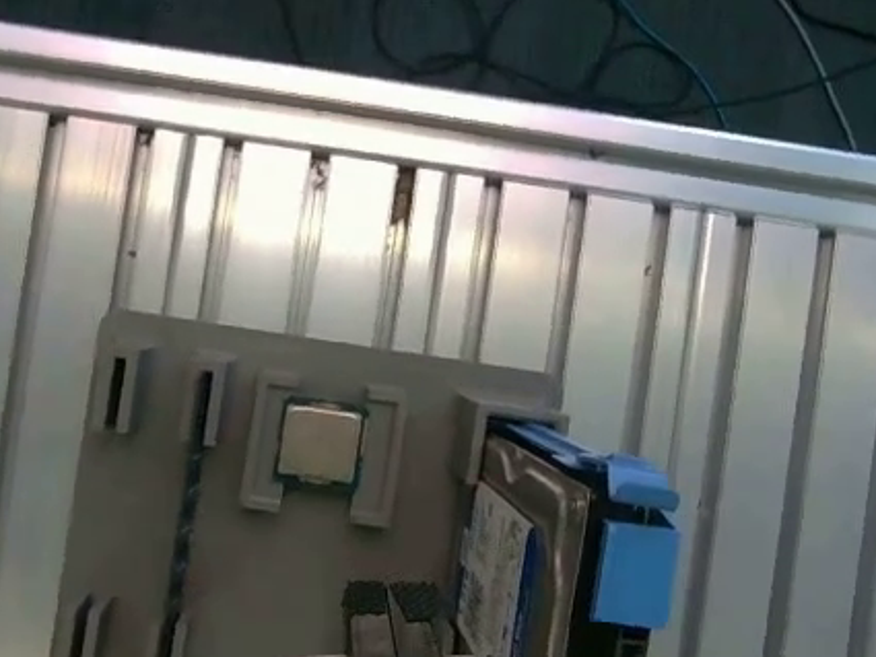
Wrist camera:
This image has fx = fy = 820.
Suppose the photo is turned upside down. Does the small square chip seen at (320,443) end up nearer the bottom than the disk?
Yes.
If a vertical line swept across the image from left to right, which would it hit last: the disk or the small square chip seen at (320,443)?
The disk.
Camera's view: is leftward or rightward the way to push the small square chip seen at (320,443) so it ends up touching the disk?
Rightward.
